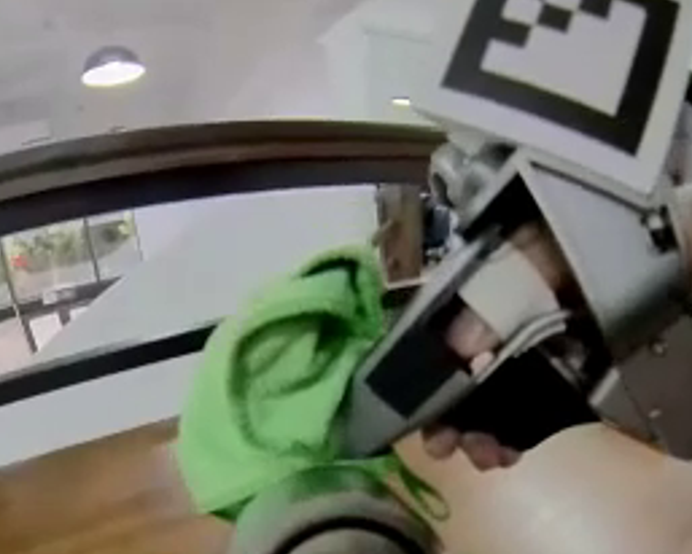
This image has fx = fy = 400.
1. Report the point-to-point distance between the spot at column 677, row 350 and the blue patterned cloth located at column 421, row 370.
not visible
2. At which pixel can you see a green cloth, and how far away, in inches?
column 284, row 385, 5.1 inches
